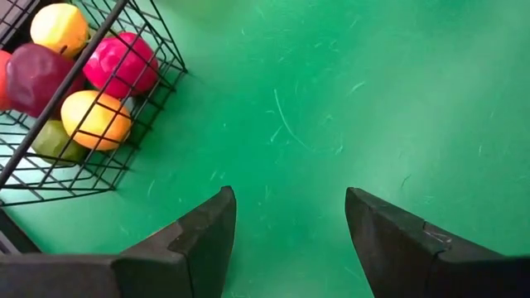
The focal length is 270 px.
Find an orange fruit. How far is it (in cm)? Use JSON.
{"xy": [76, 108], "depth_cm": 25.1}
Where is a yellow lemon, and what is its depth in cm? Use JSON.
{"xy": [60, 25], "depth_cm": 30.0}
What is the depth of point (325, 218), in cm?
24.4
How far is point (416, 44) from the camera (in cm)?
26.2
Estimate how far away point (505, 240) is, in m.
0.214
